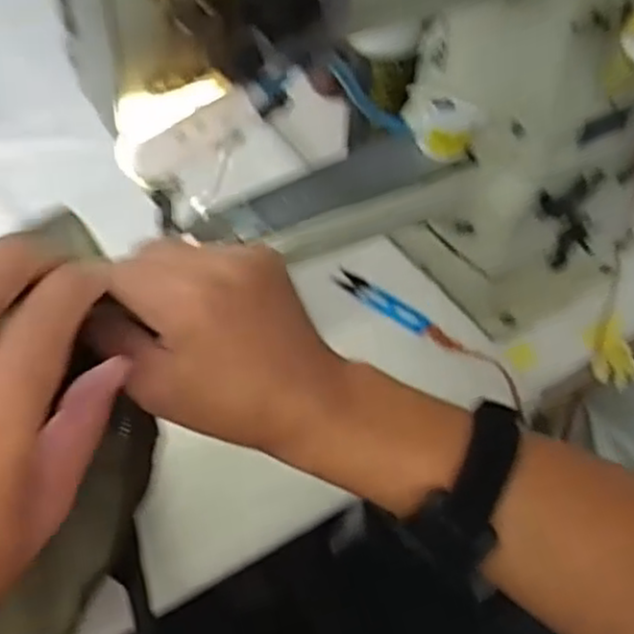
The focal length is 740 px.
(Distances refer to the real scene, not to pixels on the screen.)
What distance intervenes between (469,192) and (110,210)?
339 mm

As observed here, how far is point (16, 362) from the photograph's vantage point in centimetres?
24.0

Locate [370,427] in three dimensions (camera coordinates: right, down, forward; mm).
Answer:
(23, 49, 322)

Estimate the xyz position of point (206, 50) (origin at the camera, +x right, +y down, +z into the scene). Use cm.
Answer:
(-5.4, -13.0, 36.9)

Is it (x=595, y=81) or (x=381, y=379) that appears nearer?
(x=381, y=379)

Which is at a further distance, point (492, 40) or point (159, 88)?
point (492, 40)

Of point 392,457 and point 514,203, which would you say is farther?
point 514,203

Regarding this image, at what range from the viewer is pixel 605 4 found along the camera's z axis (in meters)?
0.473

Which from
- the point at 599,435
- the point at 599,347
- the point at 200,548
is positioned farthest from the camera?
the point at 599,435

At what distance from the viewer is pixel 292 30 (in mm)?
380

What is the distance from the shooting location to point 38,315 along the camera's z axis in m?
0.247

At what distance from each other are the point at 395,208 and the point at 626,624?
0.323m

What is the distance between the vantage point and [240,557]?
1.597ft

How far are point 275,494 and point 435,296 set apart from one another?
0.247m

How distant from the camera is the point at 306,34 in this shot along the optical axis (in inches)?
15.29

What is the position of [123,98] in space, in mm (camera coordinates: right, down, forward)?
(-95, -108, 373)

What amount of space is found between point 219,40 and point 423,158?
0.703 ft

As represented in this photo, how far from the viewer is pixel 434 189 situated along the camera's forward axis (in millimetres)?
547

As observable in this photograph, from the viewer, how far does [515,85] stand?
0.530 m

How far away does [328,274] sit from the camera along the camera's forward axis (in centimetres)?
66.1

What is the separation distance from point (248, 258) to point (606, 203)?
0.413m

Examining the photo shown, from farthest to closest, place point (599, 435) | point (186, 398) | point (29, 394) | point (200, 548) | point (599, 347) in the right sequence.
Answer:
1. point (599, 435)
2. point (599, 347)
3. point (200, 548)
4. point (186, 398)
5. point (29, 394)

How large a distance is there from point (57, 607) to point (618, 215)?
0.527 metres
